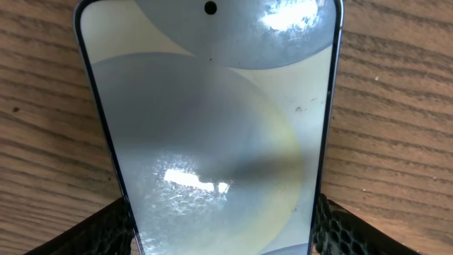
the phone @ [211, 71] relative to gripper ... 4 millimeters left, 57 millimeters up and 1 millimeter forward
